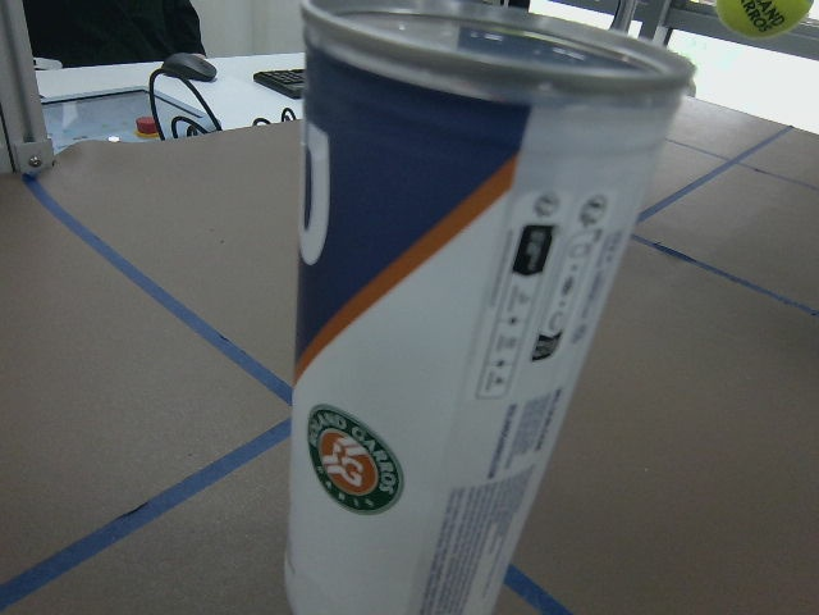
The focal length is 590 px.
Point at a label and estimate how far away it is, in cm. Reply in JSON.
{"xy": [356, 468], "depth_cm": 14.0}
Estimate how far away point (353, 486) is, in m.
0.14
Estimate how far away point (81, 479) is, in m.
0.26
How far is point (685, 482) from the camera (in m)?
0.31
